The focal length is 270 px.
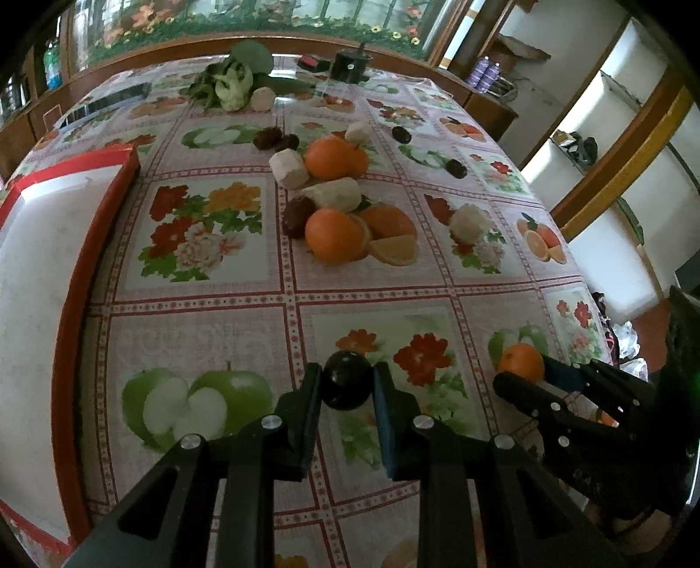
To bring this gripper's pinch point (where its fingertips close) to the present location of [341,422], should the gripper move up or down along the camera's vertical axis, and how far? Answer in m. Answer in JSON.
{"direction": "down", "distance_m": 0.030}

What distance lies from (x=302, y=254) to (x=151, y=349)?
0.111 metres

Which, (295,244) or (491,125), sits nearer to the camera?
(295,244)

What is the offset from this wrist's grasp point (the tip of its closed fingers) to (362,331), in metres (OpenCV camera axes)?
(0.010, -0.016, 0.030)

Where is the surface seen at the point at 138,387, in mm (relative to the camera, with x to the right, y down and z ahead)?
(-112, 46, 108)

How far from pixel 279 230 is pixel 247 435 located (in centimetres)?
14.0

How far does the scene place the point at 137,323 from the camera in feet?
0.400

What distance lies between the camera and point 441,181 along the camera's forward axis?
0.877 ft

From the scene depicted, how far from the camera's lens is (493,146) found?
357 mm

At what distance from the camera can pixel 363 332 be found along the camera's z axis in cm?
16.1

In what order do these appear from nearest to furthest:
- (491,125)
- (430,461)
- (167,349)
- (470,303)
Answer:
(430,461), (167,349), (470,303), (491,125)

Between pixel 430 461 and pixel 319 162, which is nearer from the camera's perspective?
pixel 430 461

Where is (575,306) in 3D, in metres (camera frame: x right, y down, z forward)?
(0.273, 0.006, 0.234)

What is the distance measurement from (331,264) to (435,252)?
0.296 ft

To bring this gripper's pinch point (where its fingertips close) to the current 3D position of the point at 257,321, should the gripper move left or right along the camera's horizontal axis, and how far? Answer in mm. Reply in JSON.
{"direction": "left", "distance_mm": 49}

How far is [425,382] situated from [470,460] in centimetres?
9.3

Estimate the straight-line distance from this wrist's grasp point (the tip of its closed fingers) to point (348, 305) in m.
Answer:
0.048

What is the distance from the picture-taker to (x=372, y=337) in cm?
16.1

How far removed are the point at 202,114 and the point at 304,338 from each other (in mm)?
291

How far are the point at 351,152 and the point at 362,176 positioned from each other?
4.8 cm

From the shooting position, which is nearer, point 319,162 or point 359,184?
point 319,162

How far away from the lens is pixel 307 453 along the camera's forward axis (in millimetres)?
73

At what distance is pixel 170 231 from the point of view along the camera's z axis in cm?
15.3

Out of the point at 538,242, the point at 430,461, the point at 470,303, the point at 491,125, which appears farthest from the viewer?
the point at 491,125

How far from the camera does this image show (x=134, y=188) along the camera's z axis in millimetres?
159

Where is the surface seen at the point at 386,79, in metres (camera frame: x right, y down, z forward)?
(0.087, -0.471, 0.422)

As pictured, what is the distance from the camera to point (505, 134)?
118.8 cm
